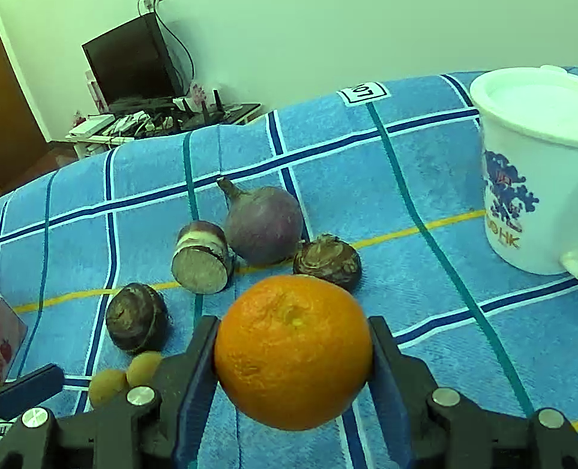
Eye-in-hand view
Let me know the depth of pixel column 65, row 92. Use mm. 2647mm.
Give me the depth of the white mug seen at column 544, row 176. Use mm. 141mm.
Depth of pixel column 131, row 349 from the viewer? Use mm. 198mm.
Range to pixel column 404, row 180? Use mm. 255mm.
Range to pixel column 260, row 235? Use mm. 223mm.
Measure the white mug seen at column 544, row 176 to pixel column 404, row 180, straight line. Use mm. 121mm.
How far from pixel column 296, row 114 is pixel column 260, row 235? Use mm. 117mm.
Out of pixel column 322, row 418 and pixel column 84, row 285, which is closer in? Pixel column 322, row 418.
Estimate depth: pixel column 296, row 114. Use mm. 284mm.
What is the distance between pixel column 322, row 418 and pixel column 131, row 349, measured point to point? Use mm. 148mm.
